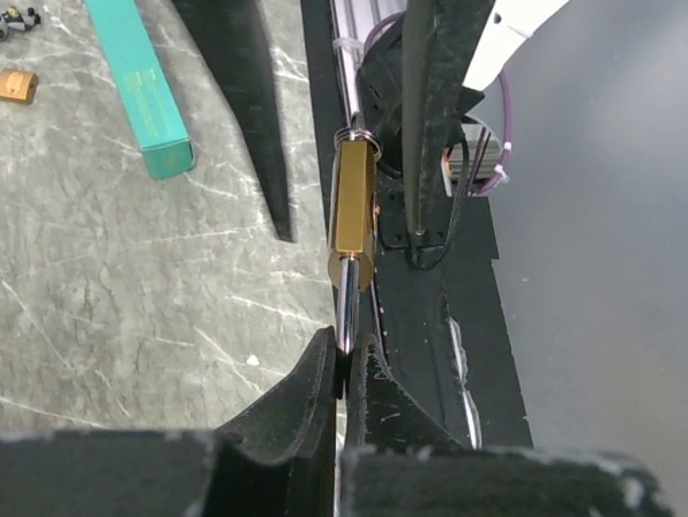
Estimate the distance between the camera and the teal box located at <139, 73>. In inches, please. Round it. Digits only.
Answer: 18
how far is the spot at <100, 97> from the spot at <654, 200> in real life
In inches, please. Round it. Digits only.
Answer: 22
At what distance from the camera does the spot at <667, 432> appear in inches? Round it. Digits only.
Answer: 18
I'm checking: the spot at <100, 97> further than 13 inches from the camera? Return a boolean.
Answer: True
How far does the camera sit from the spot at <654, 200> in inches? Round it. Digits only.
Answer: 22
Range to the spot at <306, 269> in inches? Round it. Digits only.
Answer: 19
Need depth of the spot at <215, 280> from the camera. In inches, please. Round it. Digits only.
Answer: 18
